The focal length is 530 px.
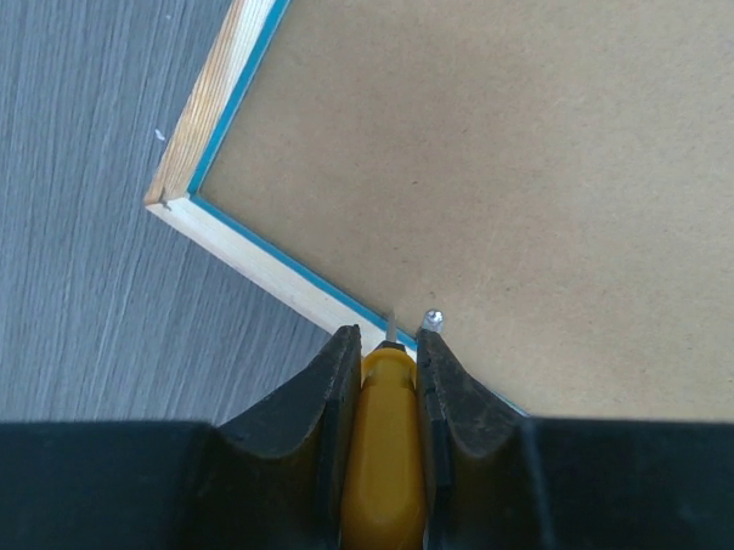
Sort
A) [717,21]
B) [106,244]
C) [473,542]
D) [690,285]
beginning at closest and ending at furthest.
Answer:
[473,542] < [717,21] < [690,285] < [106,244]

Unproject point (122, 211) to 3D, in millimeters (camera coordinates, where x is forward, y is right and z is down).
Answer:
(250, -114, -29)

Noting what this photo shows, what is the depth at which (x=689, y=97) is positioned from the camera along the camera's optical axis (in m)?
0.173

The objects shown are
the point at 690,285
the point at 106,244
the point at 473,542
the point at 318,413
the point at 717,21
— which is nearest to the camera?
the point at 473,542

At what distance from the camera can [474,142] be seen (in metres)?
0.196

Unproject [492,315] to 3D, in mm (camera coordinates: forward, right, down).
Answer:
(212, 51, 16)

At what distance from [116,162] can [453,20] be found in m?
0.161

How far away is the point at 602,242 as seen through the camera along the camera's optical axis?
0.633 feet

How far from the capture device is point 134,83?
233 millimetres

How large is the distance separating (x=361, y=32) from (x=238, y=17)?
4.9 cm

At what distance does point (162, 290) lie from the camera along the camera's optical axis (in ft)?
0.839

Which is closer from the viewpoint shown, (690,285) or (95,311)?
(690,285)

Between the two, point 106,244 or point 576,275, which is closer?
point 576,275

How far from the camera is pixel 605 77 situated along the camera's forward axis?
179mm

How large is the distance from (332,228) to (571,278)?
9.8cm

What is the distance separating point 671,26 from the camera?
0.170 metres

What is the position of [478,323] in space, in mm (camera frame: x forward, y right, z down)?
(215, 46, 20)

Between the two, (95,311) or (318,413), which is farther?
(95,311)

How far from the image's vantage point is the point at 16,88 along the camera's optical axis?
0.248 m

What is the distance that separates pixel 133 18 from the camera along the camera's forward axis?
22.5cm

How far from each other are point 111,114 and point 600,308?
22.5cm

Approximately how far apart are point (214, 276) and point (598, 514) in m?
0.233

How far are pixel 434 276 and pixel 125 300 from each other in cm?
15.4
